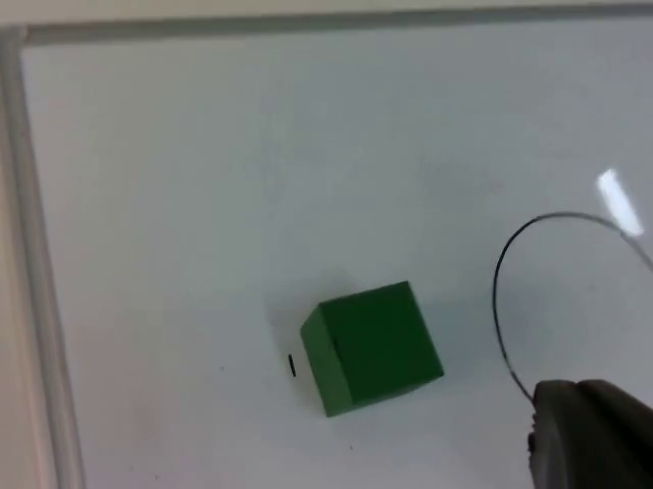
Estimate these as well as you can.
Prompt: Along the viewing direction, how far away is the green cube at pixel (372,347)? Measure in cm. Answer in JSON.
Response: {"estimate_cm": 29.2}

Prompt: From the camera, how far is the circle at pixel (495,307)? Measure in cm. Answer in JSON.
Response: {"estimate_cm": 37.8}

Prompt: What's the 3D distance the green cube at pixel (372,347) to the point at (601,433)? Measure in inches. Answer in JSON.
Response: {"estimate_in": 7.8}

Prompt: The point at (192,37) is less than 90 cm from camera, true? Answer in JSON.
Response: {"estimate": true}

